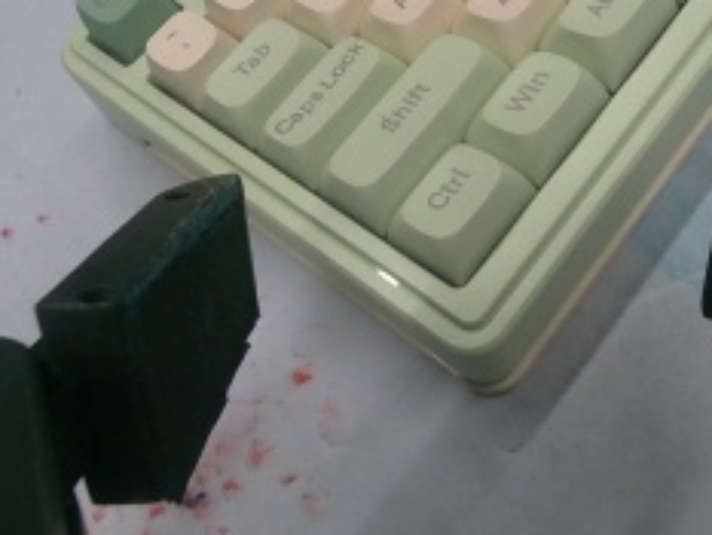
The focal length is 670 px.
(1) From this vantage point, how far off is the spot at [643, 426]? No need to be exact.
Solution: Approximately 0.11 m.
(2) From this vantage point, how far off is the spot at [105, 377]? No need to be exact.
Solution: Approximately 0.08 m.
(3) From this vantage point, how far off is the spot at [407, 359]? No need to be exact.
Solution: Approximately 0.14 m.
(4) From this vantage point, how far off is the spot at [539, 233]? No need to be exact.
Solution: Approximately 0.11 m.
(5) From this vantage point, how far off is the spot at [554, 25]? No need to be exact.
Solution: Approximately 0.12 m.
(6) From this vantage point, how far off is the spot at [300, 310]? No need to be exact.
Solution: Approximately 0.15 m.
